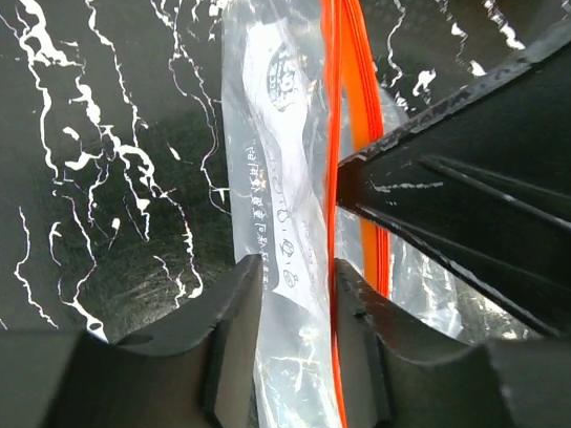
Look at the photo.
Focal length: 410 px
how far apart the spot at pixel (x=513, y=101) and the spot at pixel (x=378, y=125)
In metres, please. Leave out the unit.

0.042

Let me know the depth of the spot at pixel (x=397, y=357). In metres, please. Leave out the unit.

0.061

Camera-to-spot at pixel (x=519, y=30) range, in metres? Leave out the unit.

0.303

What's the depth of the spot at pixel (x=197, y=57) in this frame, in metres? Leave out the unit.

0.287

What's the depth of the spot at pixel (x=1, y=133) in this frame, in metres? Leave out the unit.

0.274

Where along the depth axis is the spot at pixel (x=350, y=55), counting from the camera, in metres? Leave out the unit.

0.116

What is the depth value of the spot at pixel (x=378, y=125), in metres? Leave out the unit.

0.121

